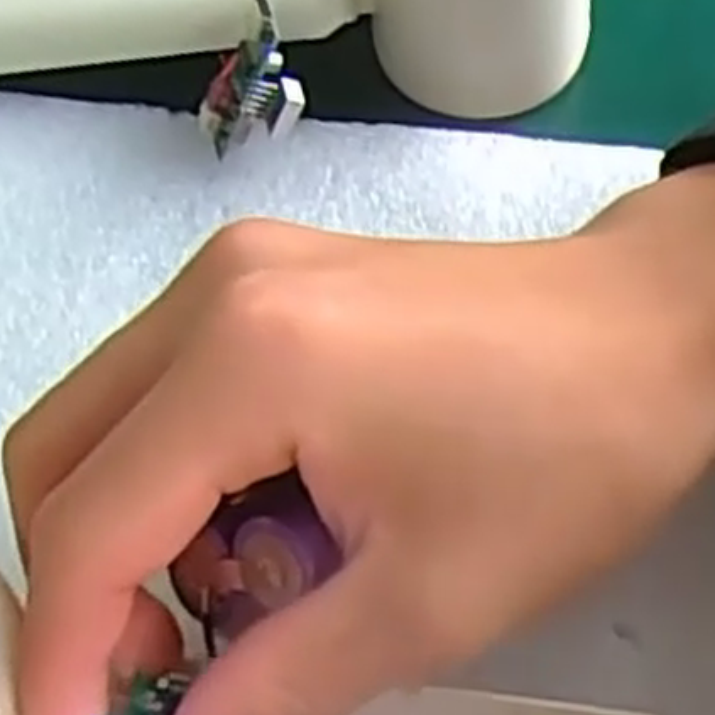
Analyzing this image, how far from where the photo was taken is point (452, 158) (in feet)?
1.042

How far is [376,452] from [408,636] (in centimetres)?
2.9

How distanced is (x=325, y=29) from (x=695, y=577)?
15.7 cm

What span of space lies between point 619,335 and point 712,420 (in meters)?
0.022

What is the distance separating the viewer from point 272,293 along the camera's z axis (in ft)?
0.616

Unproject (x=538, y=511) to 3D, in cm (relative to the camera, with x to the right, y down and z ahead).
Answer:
(2.7, 2.3, 19.4)

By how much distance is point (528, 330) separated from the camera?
20.0cm

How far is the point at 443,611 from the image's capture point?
19.5 centimetres

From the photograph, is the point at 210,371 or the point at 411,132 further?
the point at 411,132

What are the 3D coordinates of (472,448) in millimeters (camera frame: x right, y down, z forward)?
(17, 13, 190)

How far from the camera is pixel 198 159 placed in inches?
12.68

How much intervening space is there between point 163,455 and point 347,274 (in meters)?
0.037

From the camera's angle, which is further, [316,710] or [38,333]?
[38,333]

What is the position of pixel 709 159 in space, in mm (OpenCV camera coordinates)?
(68, -38, 250)

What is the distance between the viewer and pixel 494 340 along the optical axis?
196mm

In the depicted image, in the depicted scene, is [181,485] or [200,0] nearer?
[181,485]

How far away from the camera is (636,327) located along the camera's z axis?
0.207 meters

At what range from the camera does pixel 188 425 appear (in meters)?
0.185

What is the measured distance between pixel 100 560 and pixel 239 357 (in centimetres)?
3.5

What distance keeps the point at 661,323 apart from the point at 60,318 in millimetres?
147

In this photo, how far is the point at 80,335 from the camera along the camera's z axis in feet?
0.972
